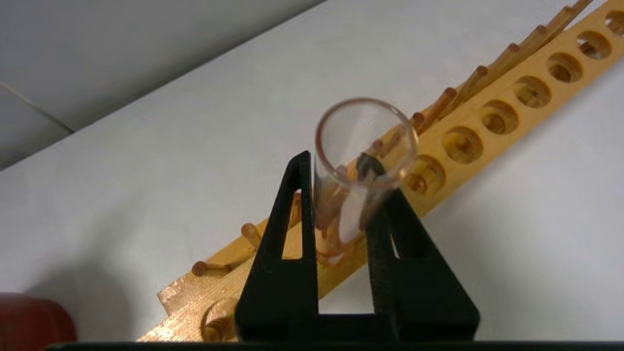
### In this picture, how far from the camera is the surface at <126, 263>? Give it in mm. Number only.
227

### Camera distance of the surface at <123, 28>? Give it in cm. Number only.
22.7

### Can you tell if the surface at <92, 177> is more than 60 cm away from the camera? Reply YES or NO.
NO

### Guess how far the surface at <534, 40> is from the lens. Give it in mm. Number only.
216

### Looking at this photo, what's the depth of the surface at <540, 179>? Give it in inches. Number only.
10.1

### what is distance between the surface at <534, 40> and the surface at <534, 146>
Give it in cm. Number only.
9.3

